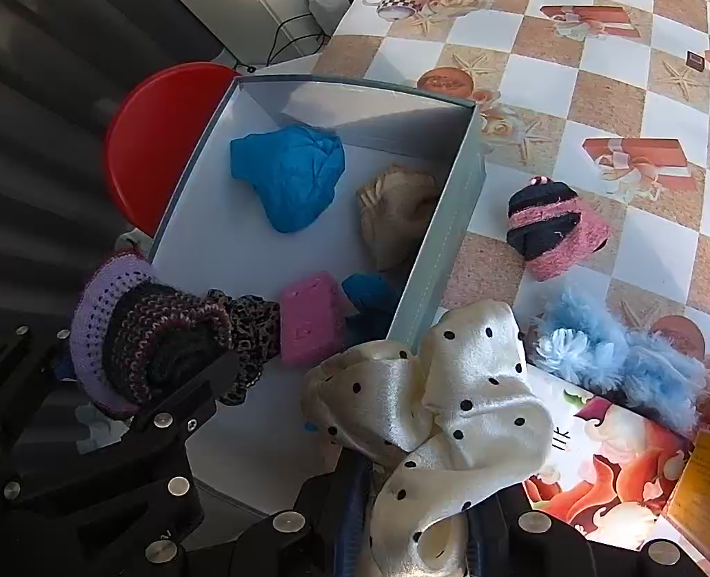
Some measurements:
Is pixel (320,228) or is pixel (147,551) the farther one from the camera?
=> Pixel (320,228).
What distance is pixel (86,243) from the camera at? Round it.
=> About 103 centimeters.
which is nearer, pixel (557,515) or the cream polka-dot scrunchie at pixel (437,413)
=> The cream polka-dot scrunchie at pixel (437,413).
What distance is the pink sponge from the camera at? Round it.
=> About 31 centimeters.
